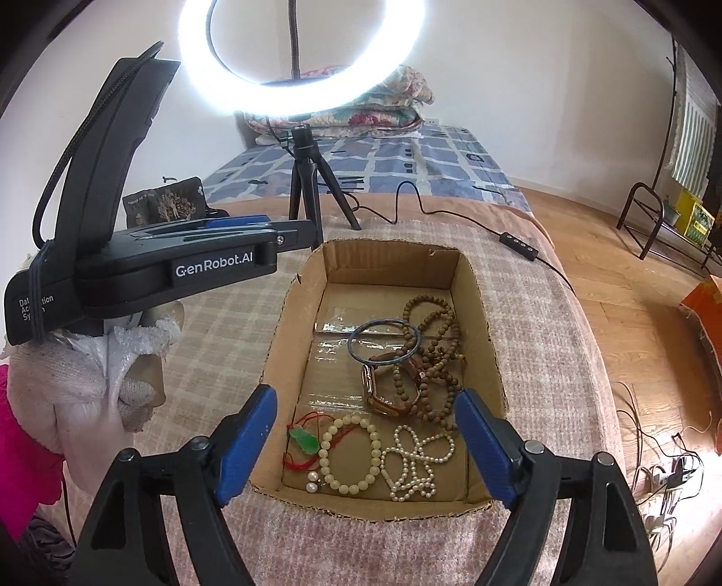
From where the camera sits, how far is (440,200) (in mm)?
505

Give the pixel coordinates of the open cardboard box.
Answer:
(479, 289)

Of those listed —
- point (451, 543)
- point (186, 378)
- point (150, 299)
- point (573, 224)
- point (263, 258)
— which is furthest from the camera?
point (573, 224)

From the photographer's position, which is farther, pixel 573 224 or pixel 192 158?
pixel 573 224

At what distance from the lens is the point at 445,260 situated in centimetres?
30.3

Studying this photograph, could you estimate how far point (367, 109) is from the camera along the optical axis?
2.836ft

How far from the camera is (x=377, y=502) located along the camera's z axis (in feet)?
0.58

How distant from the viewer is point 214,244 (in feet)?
0.29

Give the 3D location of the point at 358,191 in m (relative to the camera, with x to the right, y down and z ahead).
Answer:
(-0.012, -0.268, 0.573)

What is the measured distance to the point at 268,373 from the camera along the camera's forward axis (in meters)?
0.20

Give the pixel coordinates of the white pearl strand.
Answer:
(418, 460)

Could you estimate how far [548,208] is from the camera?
1.21 metres

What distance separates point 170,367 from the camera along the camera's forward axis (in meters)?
0.27

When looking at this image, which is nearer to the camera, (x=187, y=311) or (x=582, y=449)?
(x=582, y=449)

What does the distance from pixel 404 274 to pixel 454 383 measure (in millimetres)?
145

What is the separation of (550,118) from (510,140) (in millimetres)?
314

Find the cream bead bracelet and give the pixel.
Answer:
(350, 453)

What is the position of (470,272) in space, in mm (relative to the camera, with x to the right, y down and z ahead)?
(109, -41, 267)

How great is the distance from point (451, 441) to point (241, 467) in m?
0.18

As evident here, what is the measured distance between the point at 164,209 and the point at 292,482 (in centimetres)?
44.1
